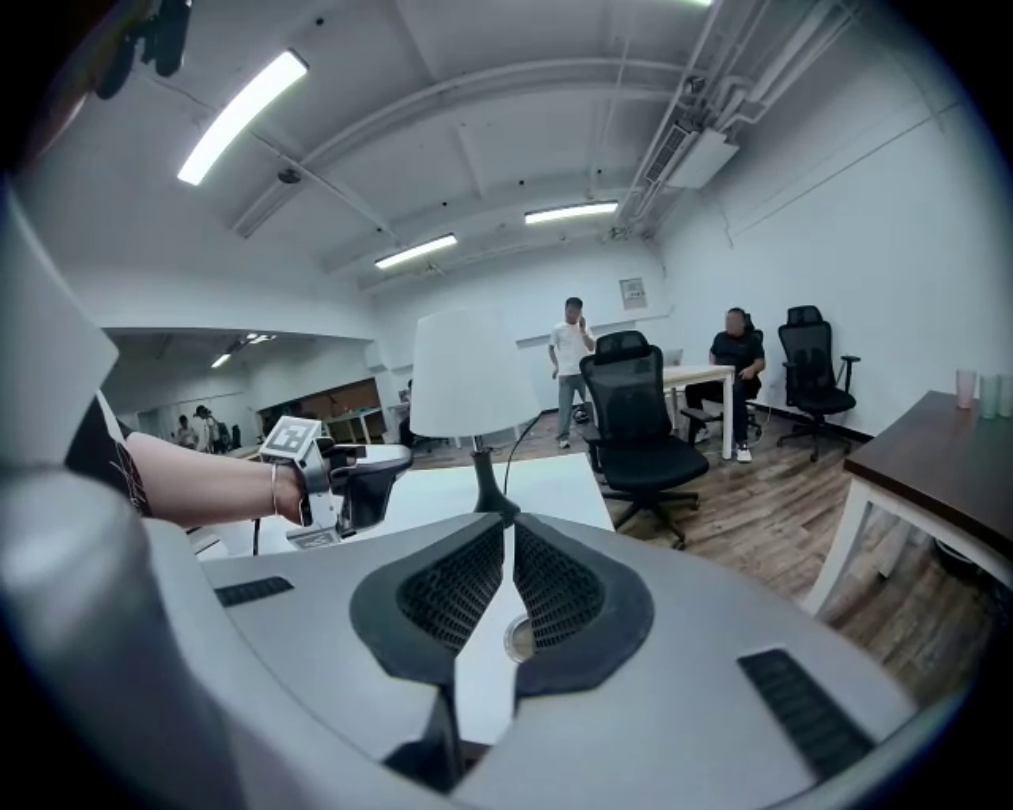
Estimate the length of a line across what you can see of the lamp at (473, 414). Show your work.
True size ≈ 17.6 cm
Edge pixels: (412, 411), (531, 418)
Apparent size = √((531 − 412)² + (418 − 411)²) = 119 px
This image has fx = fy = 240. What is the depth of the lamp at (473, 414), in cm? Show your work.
Depth = focal length × true size / apparent size = 240 × 17.6 / 119 = 35.5 cm
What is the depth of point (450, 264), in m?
3.970
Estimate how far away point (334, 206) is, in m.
2.158
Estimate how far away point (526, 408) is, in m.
0.346
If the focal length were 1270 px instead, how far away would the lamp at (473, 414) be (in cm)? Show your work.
Depth = focal length × true size / apparent size = 1270 × 17.6 / 119 = 187.8 cm
